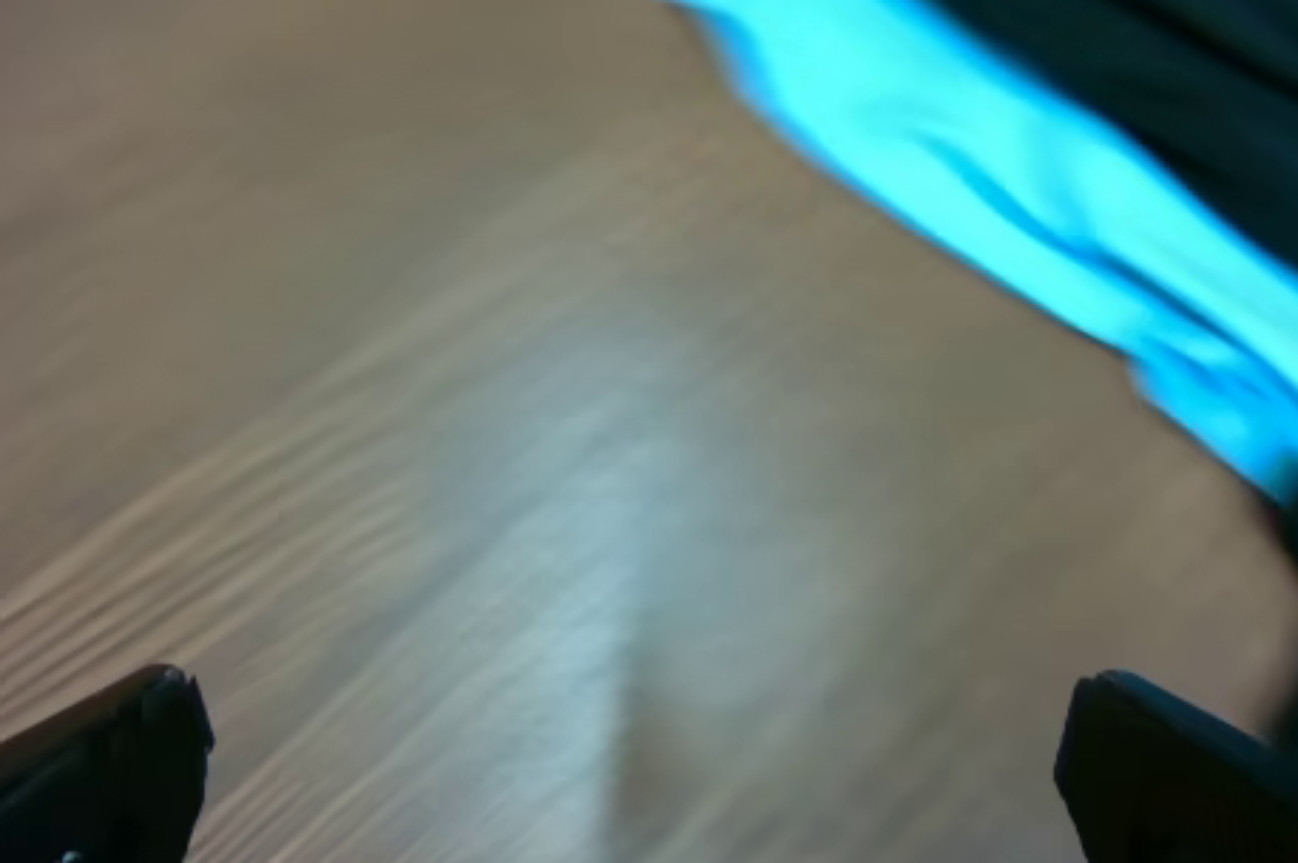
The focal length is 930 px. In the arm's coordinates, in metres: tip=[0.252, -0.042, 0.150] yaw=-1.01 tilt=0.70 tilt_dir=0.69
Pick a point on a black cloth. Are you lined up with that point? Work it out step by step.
Black cloth: at (1288, 18)
Spot straight below the gripper: (696, 664)
Offset right in the image ≈ 0.181 m
Offset up in the image ≈ 0.190 m
Image right, in the arm's axes = (cos(yaw), sin(yaw)) = (cos(-1.01), sin(-1.01)) = (0.532, -0.847)
Image up, in the arm's axes = (-sin(yaw), cos(yaw)) = (0.847, 0.532)
Move = offset right × image right + offset up × image up = 0.181 × (0.532, -0.847) + 0.190 × (0.847, 0.532) = (0.257, -0.052) m
New position = tip + move = (0.252, -0.042) + (0.257, -0.052) = (0.509, -0.094) m
Length of the move = √(0.257² + (-0.052)²) = 0.262 m
Lined up (within 0.02 m)? 0.262 ≥ 0.02, so no
